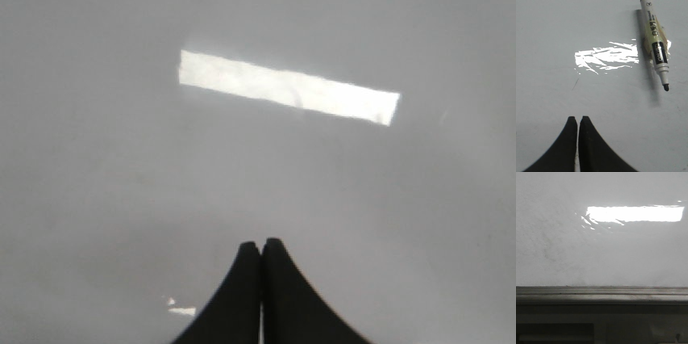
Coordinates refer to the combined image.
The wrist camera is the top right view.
<question>The marker @ (656, 46) sideways from the fingers: how far?</question>
<answer>Roughly 9.4 centimeters right.</answer>
<question>Side offset from my fingertips to the short thin dark stroke @ (575, 84)?</question>
<answer>Just about 0.2 centimeters left.</answer>
<question>How far must I push the gripper forward so the fingertips line up with the marker @ (656, 46)?</question>
<answer>Roughly 11.2 centimeters.</answer>
<question>Determine, in the wrist camera frame, whether the TCP must shift up or down to point straight at the marker @ (656, 46).</question>
<answer>Up in the wrist-cam view.</answer>
